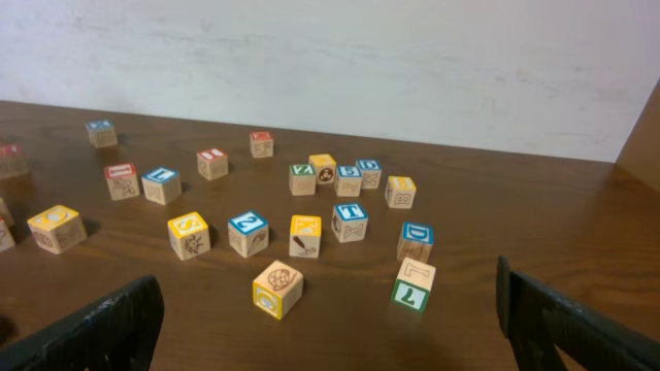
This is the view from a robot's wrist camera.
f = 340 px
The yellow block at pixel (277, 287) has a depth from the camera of 0.27m.
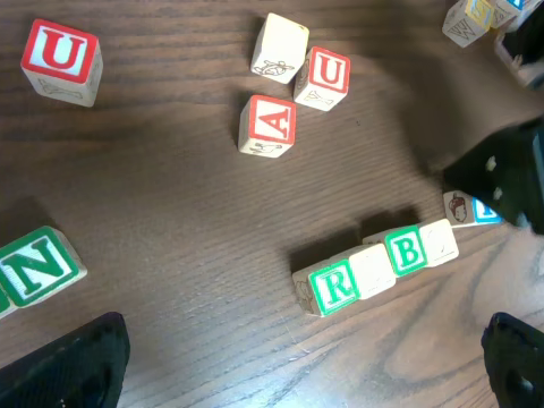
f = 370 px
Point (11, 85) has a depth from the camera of 0.22m.
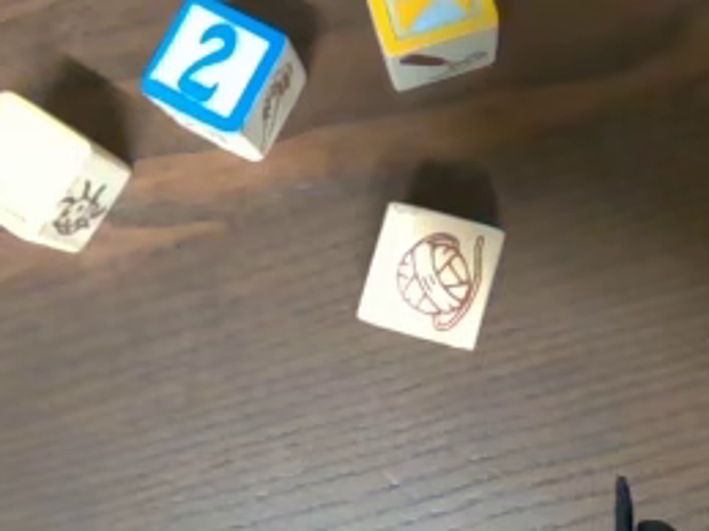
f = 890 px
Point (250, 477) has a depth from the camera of 0.25m.
